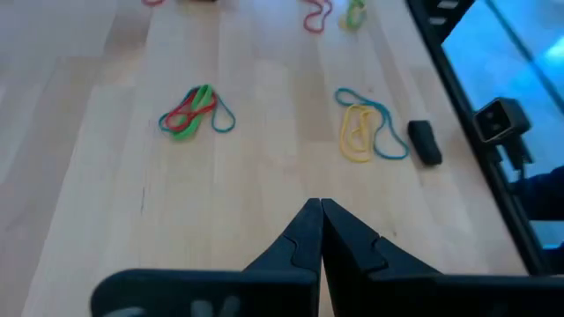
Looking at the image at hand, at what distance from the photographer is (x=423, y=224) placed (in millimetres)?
310

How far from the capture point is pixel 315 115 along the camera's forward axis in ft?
1.174

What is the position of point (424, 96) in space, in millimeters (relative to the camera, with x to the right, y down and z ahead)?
(201, -93, 407)

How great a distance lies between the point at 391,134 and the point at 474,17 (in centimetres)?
240.2

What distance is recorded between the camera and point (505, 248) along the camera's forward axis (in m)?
0.311

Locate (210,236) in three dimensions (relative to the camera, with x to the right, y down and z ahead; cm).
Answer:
(-7.0, 7.1, 26.8)

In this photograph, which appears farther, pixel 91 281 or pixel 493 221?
pixel 493 221

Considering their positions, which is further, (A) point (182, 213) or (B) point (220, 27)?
(B) point (220, 27)

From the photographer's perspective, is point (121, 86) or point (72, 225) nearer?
point (72, 225)

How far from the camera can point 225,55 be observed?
383 millimetres

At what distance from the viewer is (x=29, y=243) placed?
241 mm

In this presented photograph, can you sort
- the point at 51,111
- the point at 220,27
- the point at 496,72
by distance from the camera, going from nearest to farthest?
the point at 51,111
the point at 220,27
the point at 496,72

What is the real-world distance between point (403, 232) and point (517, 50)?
2.415 metres

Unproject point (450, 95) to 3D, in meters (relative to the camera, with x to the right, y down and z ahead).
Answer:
(0.245, -0.097, 0.417)

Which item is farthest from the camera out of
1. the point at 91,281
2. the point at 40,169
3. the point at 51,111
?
the point at 51,111

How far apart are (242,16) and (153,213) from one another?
1.040ft

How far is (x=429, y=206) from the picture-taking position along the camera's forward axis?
321 millimetres

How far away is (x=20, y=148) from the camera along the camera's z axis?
0.915ft

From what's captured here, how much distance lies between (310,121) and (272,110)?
0.049 metres

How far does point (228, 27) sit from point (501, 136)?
0.390 m

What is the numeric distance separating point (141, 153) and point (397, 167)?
0.287 m

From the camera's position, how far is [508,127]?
339 millimetres

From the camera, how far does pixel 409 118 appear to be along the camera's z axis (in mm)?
382
